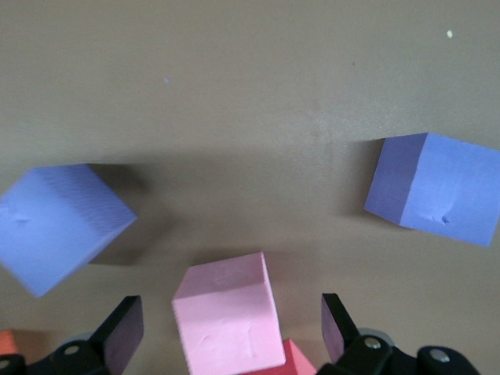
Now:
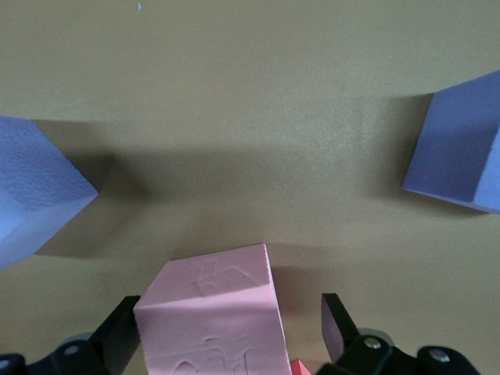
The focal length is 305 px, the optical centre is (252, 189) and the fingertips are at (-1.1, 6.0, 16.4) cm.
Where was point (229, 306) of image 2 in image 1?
[237, 299]
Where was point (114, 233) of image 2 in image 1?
[149, 245]
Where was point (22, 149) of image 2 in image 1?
[87, 190]
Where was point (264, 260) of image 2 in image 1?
[261, 265]
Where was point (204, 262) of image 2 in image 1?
[217, 267]
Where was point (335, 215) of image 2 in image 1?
[314, 229]
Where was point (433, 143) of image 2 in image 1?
[382, 178]
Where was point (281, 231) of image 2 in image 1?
[274, 242]
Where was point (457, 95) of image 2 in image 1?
[397, 144]
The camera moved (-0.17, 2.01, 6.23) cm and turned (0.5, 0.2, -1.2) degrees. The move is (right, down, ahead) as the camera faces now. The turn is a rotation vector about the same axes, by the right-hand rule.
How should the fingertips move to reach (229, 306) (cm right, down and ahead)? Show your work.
Match in image 1: (237, 299)
Lens distortion: small
Corrected for the turn = (237, 299) rotated by (-0.5, -0.2, 1.2) degrees = (234, 302)
Disparity in x = 234 − 229 = 5 px, too small to triangulate
Depth ≈ 12.9 cm
Right of the camera = (x − centre x) × depth ÷ focal length = (229 − 252) × 12.9 ÷ 305 = -1.0 cm
Down from the camera = (y − centre y) × depth ÷ focal length = (306 − 189) × 12.9 ÷ 305 = 4.9 cm
From the fingertips = (right, down, depth) − fingertips = (-1.0, 4.9, 12.9) − (-1.1, 6.0, 16.4) = (0.1, -1.1, -3.5) cm
Between the fingers? maybe
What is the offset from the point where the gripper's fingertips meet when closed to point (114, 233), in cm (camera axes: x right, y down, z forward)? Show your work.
Match in image 1: (149, 245)
Lens distortion: small
Corrected for the turn = (149, 245) rotated by (-0.5, -0.2, 1.2) degrees = (146, 246)
Disparity in x = 146 − 114 = 32 px
Pixels from centre = 146 − 252 = -106 px
Depth = (focal length × move right − pixels from centre × move ahead) ÷ disparity = (305 × (-0.17) − (-106) × 6.23) ÷ 32 = (-51.85 − (-660.38)) ÷ 32 = 608.53 ÷ 32 = 19.0 cm
Right of the camera = (x − centre x) × depth ÷ focal length = (114 − 252) × 19.0 ÷ 305 = -8.6 cm
Down from the camera = (y − centre y) × depth ÷ focal length = (233 − 189) × 19.0 ÷ 305 = 2.7 cm
From the fingertips = (right, down, depth) − fingertips = (-8.6, 2.7, 19.0) − (-1.1, 6.0, 16.4) = (-7.5, -3.3, 2.6) cm
Between the fingers? no
